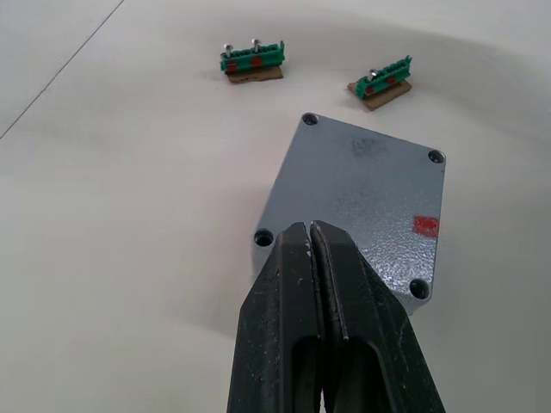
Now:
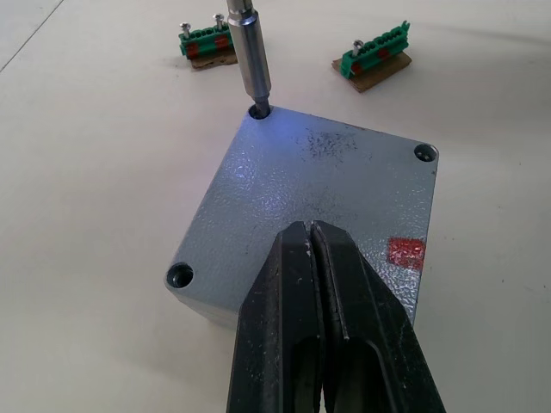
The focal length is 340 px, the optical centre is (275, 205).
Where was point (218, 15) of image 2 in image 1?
[256, 40]
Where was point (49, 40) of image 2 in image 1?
[100, 50]
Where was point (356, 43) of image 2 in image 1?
[371, 71]
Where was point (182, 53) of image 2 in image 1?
[222, 69]
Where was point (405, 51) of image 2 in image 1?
[406, 79]
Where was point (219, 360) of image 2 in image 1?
hidden
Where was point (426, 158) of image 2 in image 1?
[436, 161]
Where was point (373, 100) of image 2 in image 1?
[382, 117]
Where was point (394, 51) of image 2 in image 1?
[399, 78]
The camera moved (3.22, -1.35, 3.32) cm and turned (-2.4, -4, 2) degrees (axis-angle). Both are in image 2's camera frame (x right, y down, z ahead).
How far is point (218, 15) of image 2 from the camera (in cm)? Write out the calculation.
Same point in image 1: (256, 40)
Lens distortion: small
With the camera's turn undone = (256, 40) rotated by (2.4, 4, -2) degrees = (273, 23)
Disparity in x = 273 - 218 = 55 px
Pixels from centre = 273 - 275 = -2 px
Depth = (focal length * move right - pixels from centre * move ahead) / disparity = (340 * 3.22 - (-2) * 3.32) / 55 = (1094.8 - (-6.64)) / 55 = 1101.44 / 55 = 20.0 cm
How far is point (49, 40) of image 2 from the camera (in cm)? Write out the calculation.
Same point in image 1: (100, 50)
Lens distortion: small
With the camera's turn undone = (100, 50) rotated by (2.4, 4, -2) degrees = (121, 44)
Disparity in x = 121 - 49 = 72 px
Pixels from centre = 121 - 275 = -154 px
Depth = (focal length * move right - pixels from centre * move ahead) / disparity = (340 * 3.22 - (-154) * 3.32) / 72 = (1094.8 - (-511.28)) / 72 = 1606.08 / 72 = 22.3 cm
